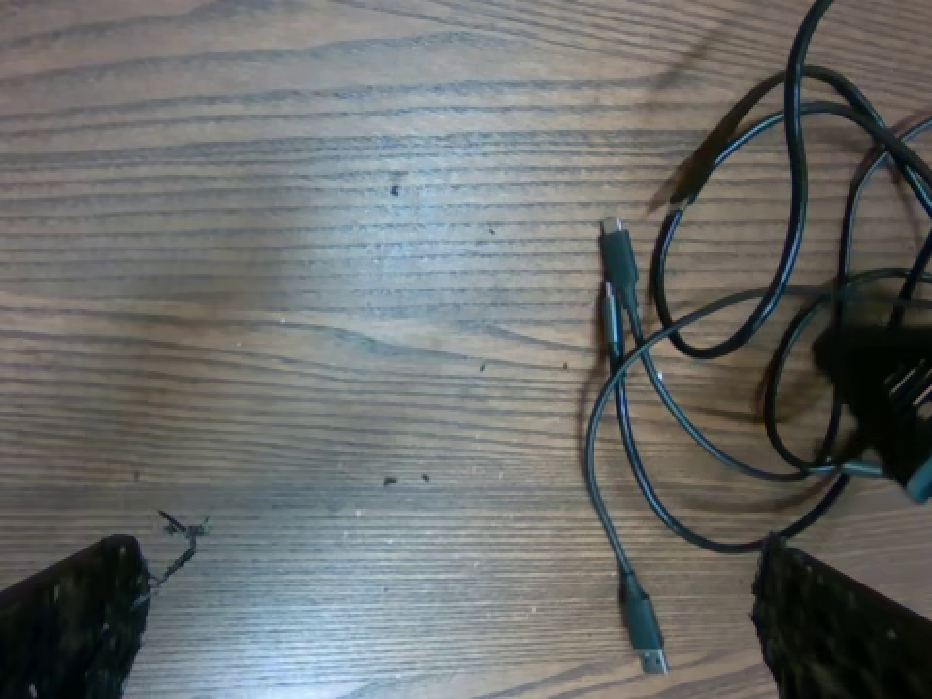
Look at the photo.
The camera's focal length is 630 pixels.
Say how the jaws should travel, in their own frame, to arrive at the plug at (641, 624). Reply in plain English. To get to the plug at (641, 624): 3.5 inches to the right, 7.2 inches down and 5.8 inches forward.
